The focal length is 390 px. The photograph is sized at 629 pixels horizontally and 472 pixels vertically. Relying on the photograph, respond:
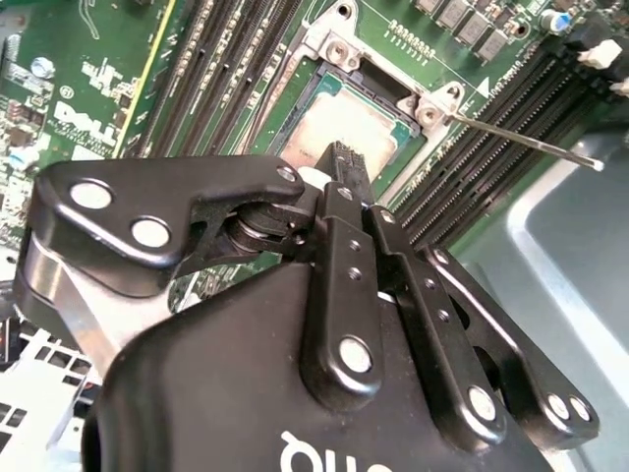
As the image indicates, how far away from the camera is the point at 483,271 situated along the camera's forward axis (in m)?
0.198

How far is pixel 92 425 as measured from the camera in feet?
0.187

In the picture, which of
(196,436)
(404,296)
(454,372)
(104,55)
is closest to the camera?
(196,436)

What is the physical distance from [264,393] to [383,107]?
0.446 ft

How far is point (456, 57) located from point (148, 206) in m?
0.140

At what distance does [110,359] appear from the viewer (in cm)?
6.5

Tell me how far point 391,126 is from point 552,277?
9.4 centimetres

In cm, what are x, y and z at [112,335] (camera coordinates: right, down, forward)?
(-3.3, 1.7, 6.5)

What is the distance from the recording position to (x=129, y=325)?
0.068 m

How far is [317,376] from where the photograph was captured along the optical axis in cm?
6.4

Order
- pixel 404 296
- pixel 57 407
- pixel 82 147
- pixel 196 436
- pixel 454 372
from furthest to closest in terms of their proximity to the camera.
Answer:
1. pixel 57 407
2. pixel 82 147
3. pixel 404 296
4. pixel 454 372
5. pixel 196 436

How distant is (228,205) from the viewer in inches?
3.85

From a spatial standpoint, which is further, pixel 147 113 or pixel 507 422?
pixel 147 113

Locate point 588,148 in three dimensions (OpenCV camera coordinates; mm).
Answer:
(128, -40, 179)

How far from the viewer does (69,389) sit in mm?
238

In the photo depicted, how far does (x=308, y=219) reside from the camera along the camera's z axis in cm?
11.7

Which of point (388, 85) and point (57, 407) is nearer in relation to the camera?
point (388, 85)

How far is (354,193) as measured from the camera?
0.133 metres

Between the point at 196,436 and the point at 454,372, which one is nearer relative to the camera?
the point at 196,436

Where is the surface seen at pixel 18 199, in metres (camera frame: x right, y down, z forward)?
(-0.151, -0.018, 0.197)

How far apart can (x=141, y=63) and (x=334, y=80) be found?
81mm

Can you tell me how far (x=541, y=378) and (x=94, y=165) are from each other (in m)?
0.113

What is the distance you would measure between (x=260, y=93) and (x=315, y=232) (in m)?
0.087
